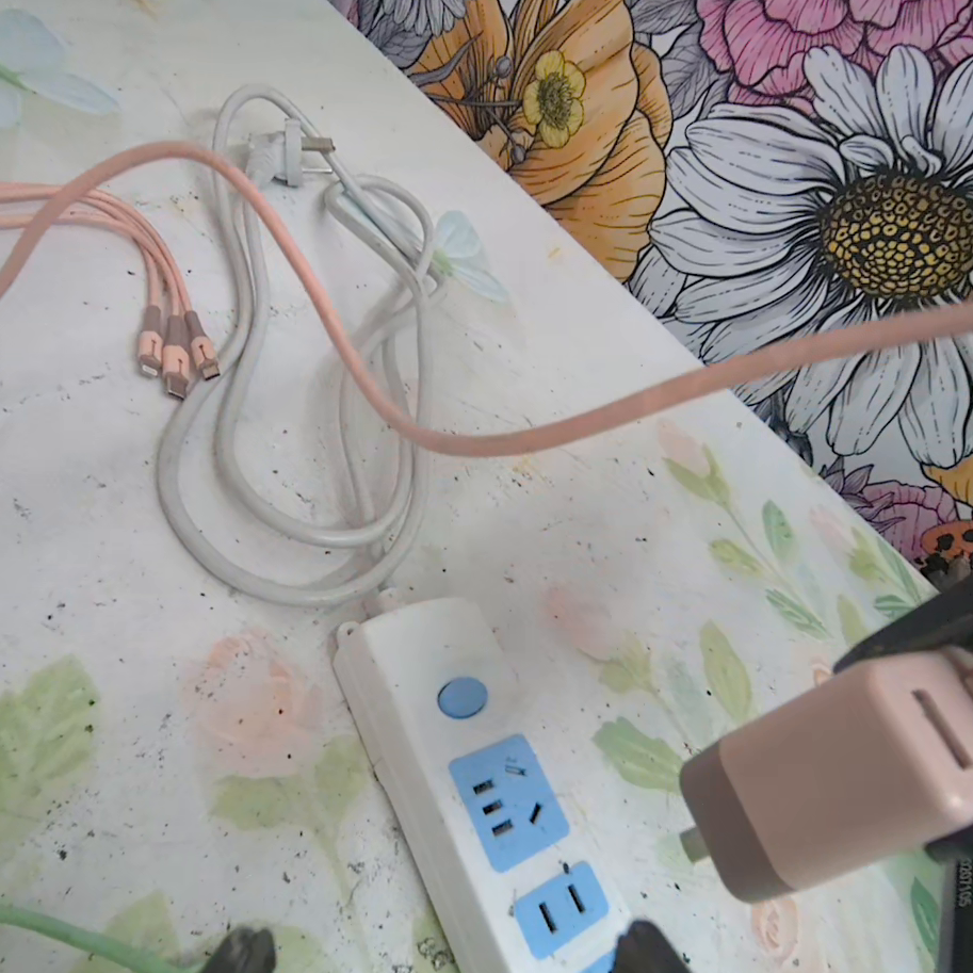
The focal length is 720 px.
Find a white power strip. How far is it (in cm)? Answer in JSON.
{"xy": [511, 832], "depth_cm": 22.4}
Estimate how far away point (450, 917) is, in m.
0.221
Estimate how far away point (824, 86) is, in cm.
50.8
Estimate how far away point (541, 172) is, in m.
0.639
